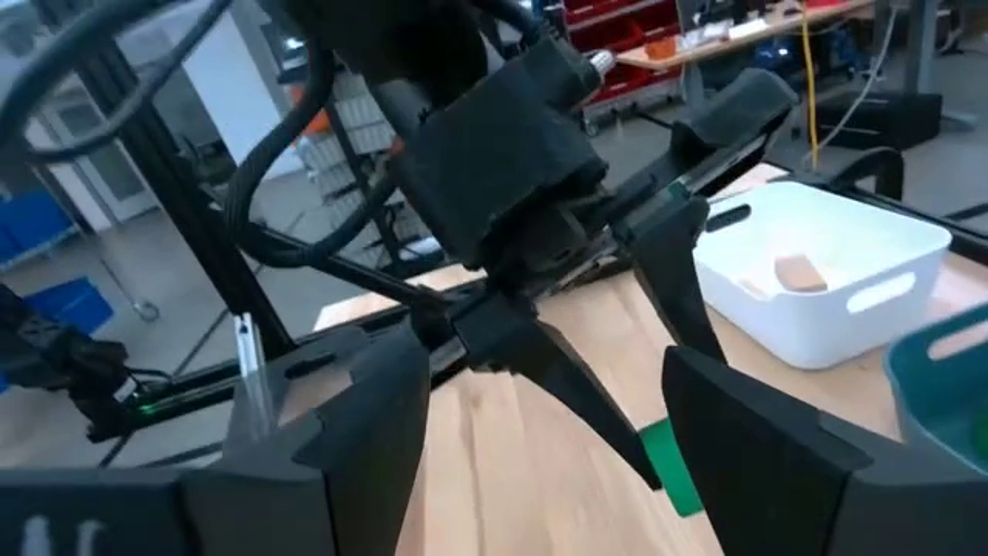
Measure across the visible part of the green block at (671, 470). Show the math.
True size ~ 3.1 cm
Endpoints: (653, 423), (688, 514)
Size in pixels = sqrt((688 - 653)**2 + (514 - 423)**2) = 97 px
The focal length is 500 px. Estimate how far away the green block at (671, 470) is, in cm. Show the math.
Distance = focal length * true size / size in pixels = 500 * 3.1 / 97 = 16.0 cm
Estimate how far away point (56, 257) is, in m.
3.408
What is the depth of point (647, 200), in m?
0.181
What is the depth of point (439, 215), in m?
0.142
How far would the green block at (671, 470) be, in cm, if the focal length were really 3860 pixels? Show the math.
Distance = focal length * true size / size in pixels = 3860 * 3.1 / 97 = 123.4 cm
